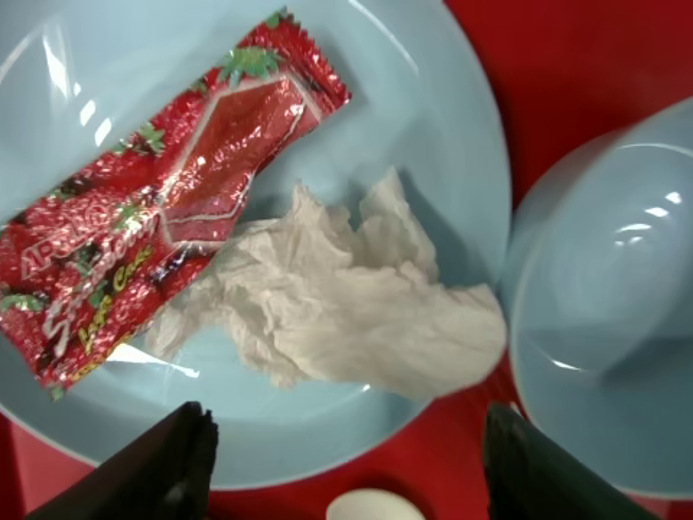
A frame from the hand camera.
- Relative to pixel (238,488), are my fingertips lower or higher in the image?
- In the image, the fingertips appear higher than pixel (238,488).
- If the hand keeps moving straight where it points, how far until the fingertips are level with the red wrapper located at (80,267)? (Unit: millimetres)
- About 60 millimetres, forward only.
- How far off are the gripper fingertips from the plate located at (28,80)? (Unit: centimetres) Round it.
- The fingertips are 14 centimetres from the plate located at (28,80).
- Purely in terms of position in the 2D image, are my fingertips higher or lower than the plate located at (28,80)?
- The fingertips are lower in the 2D image.
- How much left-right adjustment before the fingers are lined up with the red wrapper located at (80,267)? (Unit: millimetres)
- It's 84 millimetres left.
